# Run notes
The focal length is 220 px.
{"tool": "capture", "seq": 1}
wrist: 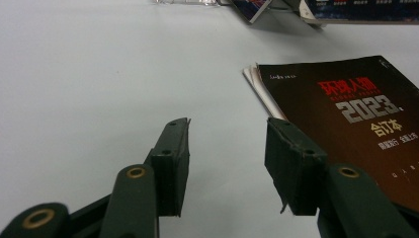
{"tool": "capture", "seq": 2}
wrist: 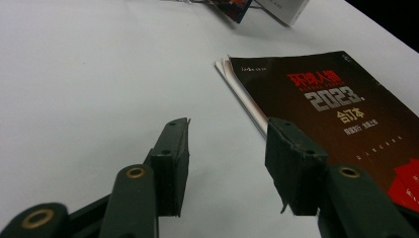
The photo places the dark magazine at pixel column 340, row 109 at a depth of 21 centimeters.
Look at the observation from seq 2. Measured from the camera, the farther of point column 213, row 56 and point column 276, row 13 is point column 276, row 13.
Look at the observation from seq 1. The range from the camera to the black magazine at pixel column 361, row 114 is 20 centimeters.
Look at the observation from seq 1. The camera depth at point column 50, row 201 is 11 centimeters.
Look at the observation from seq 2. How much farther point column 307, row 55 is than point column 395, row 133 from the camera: 7 centimeters.
